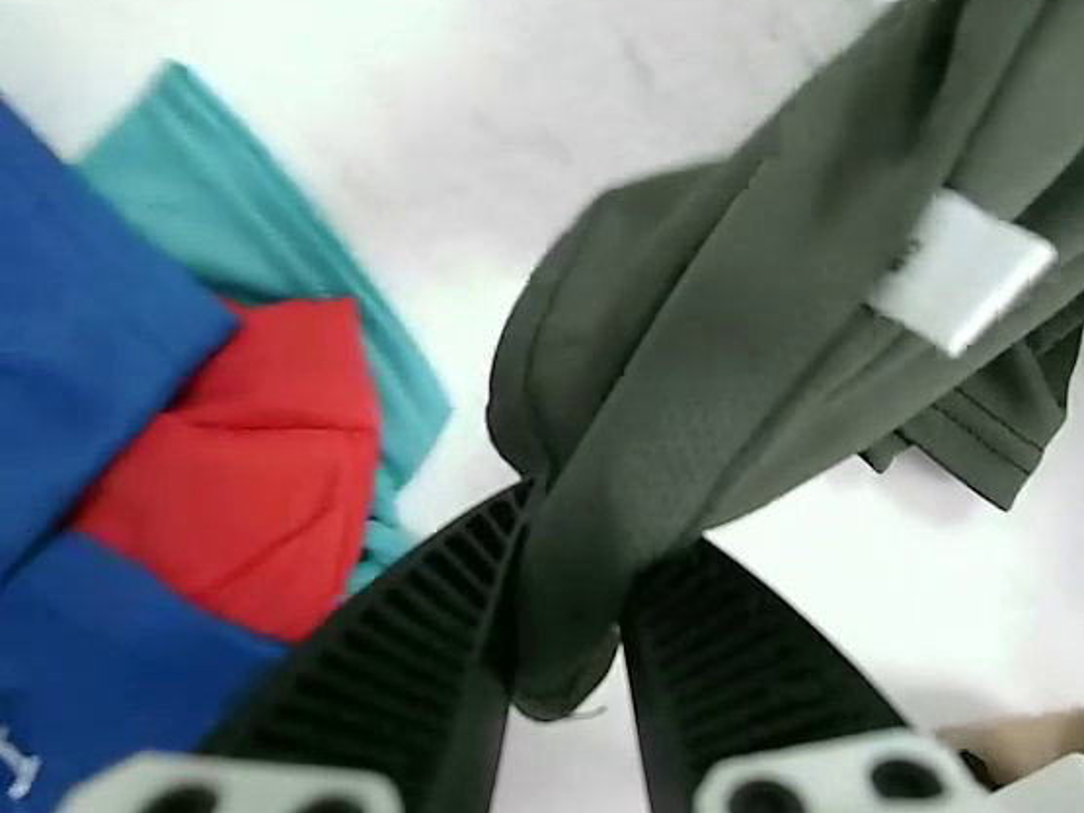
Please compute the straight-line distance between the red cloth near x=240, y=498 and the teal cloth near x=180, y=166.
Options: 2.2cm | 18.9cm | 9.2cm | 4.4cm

9.2cm

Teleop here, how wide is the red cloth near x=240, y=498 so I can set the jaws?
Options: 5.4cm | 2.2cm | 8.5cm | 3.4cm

5.4cm

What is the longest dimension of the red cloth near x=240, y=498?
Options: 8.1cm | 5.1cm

8.1cm

